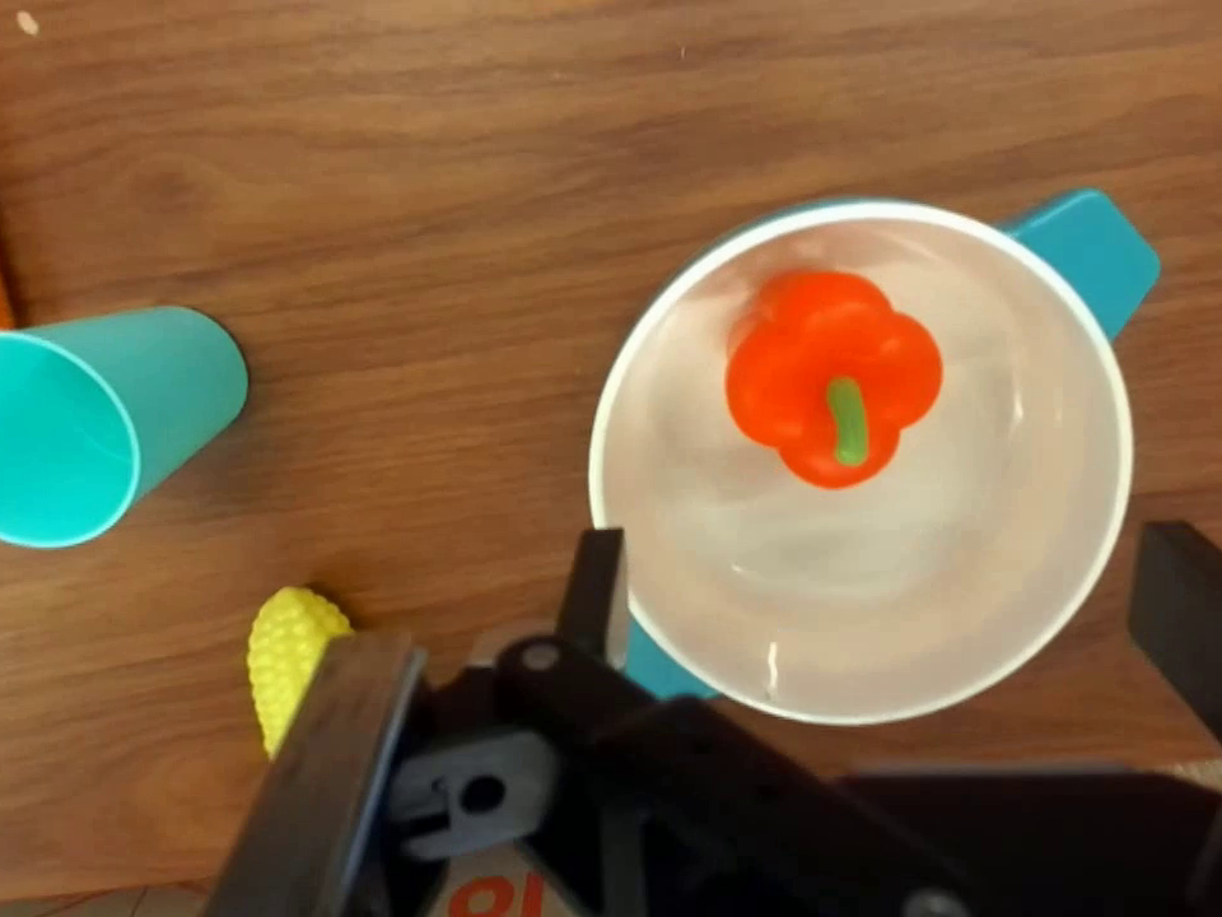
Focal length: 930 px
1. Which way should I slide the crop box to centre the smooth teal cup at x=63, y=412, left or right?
Left
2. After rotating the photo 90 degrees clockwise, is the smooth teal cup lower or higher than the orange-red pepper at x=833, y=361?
Higher
